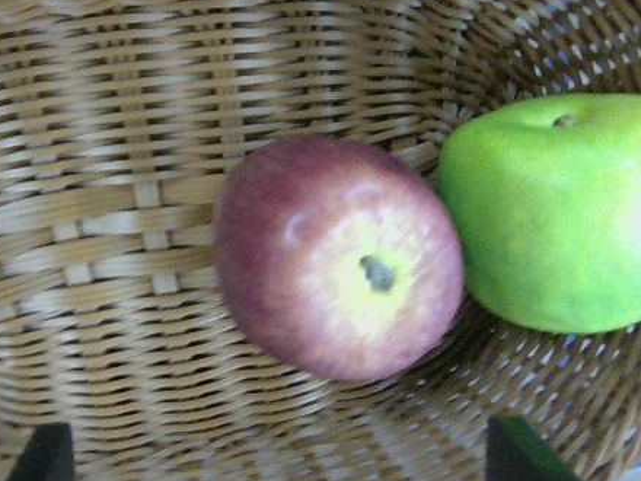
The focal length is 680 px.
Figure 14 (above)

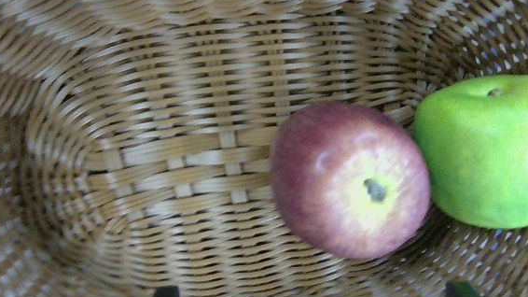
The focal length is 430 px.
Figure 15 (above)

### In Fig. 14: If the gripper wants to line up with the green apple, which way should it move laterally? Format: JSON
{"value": "right"}

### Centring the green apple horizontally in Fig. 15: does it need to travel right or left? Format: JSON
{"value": "left"}

